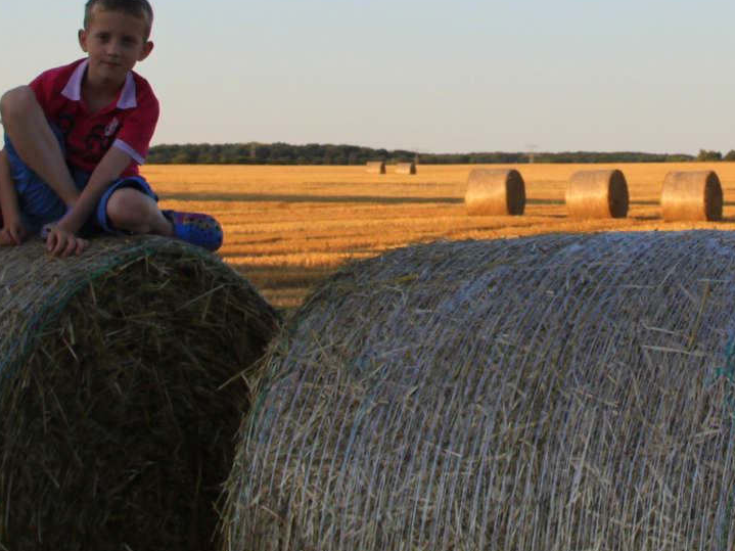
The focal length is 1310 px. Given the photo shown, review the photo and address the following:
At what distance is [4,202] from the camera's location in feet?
12.5

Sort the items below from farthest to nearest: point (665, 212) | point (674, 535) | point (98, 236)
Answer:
point (665, 212) > point (98, 236) > point (674, 535)

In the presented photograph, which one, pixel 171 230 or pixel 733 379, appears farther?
pixel 171 230

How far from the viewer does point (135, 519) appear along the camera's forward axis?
3.90 m

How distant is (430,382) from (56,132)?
1.60m

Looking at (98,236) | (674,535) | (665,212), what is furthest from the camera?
(665,212)

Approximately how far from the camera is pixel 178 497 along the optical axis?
4059 millimetres

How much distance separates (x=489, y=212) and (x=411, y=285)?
21.1m

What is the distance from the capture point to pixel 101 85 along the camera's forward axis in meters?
3.97

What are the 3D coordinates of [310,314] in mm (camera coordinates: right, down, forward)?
(-142, 96, 3267)

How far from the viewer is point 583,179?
24059 mm

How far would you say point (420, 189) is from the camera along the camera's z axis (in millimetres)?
35737

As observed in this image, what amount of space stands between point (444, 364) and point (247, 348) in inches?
44.9

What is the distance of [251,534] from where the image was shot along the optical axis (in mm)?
2994

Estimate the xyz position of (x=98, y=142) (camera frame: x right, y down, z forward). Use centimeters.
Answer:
(-82, -40, 398)

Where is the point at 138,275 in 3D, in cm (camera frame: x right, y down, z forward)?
(-64, 0, 365)

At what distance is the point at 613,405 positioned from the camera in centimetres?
284

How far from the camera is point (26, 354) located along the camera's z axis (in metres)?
3.33

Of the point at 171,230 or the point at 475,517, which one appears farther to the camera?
the point at 171,230

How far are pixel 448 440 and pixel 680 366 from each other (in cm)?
53

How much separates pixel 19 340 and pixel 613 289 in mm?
1482

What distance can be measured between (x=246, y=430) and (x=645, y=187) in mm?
34394
